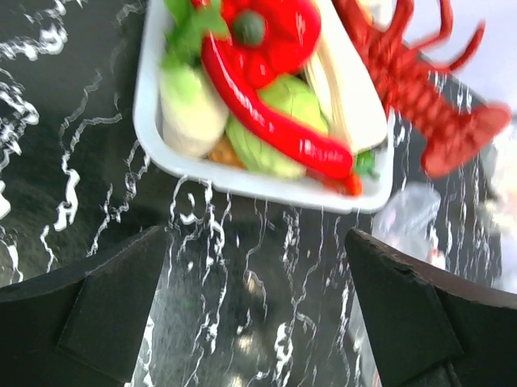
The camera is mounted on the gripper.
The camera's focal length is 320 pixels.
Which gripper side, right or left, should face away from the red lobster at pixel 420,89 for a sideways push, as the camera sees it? Left.
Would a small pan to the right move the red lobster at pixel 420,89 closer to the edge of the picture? No.
